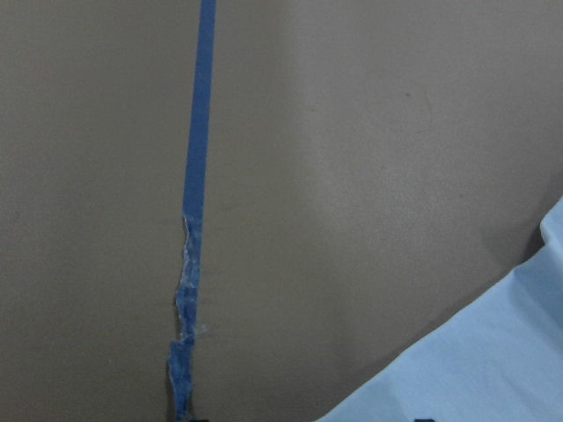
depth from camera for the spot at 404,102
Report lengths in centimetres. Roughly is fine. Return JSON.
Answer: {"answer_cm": 24}
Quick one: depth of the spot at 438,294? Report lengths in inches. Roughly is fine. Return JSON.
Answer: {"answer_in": 7}
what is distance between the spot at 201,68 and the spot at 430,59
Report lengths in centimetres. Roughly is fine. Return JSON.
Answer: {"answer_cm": 14}
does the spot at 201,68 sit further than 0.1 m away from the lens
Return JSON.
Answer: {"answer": true}
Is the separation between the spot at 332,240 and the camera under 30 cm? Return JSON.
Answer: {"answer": true}
